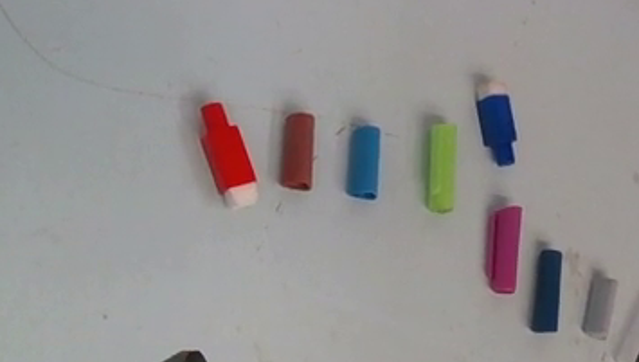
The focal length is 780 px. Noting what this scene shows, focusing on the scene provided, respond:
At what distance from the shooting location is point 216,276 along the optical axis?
0.305 metres

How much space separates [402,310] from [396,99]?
0.096 m

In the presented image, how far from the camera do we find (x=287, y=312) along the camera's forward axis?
12.28 inches

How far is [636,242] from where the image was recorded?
15.79 inches

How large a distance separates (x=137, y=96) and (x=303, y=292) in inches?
3.86

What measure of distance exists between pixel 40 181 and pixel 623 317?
0.282 meters

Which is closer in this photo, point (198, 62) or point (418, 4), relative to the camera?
point (198, 62)

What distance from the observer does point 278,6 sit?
0.345 metres

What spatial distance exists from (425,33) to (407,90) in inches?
1.29

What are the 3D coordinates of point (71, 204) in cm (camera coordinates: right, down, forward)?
(-8.7, 0.9, 29.1)

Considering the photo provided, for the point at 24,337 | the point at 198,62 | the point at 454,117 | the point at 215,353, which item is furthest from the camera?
the point at 454,117

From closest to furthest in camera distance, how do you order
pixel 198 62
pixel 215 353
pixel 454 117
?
pixel 215 353 → pixel 198 62 → pixel 454 117

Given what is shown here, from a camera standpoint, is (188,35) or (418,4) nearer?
(188,35)

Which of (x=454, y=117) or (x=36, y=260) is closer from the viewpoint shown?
(x=36, y=260)

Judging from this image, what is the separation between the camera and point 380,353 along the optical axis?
1.062 ft

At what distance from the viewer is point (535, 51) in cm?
40.1

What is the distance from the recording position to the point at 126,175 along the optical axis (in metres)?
0.301

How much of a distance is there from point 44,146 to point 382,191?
135 mm

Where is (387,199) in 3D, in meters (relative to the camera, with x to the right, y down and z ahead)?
(0.031, 0.008, 0.344)

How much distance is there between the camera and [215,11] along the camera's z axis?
0.332 metres

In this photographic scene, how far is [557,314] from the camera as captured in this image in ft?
1.170

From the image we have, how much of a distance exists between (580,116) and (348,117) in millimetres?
138

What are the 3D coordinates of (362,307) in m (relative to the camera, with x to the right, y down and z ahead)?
(0.019, 0.054, 0.326)
